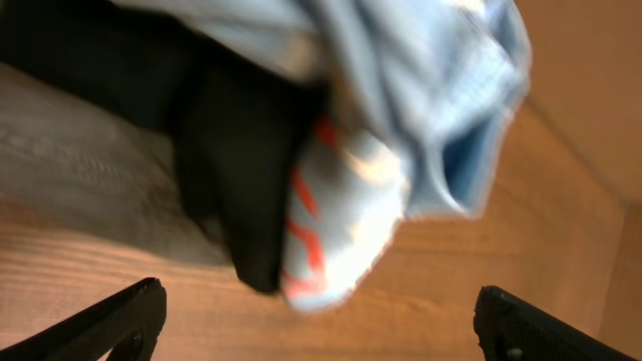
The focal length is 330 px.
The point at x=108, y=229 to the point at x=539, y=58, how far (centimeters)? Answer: 55.2 cm
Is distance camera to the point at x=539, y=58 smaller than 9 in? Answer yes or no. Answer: No
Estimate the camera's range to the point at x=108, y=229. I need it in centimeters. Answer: 24.0 cm
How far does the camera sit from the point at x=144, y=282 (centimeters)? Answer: 8.7 cm
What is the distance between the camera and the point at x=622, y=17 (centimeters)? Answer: 34.8 cm
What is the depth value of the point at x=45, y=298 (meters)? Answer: 0.223 m
